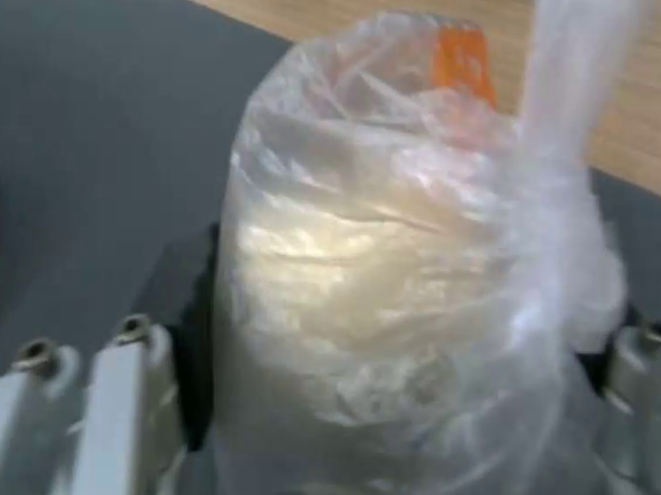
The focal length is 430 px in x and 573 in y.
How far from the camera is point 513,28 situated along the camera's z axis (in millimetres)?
243

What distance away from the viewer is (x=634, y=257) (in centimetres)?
14.2

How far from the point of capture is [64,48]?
0.685 ft

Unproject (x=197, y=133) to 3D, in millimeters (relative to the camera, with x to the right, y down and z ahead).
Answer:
(-55, -35, 176)

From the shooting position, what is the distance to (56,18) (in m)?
0.223

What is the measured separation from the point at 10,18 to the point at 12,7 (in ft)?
0.034

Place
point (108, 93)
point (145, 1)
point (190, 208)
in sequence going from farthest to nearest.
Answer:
point (145, 1), point (108, 93), point (190, 208)

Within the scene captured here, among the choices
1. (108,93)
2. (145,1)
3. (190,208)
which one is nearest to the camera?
(190,208)

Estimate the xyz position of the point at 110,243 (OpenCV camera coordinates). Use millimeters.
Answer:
(-76, -1, 148)

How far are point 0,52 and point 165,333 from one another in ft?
0.661

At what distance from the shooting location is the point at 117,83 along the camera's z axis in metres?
0.193

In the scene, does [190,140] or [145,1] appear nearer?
[190,140]

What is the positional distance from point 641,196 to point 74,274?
0.655 feet

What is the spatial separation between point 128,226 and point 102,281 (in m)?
0.018

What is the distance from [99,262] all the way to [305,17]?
0.524 ft

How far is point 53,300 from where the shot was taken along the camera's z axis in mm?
138

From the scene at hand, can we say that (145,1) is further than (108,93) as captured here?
Yes

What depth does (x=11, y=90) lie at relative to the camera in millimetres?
195

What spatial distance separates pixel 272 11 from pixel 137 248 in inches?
5.96

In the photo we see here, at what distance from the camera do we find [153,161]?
0.167m

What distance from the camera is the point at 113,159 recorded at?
168mm

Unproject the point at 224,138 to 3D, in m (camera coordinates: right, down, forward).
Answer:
(-0.044, -0.034, 0.177)
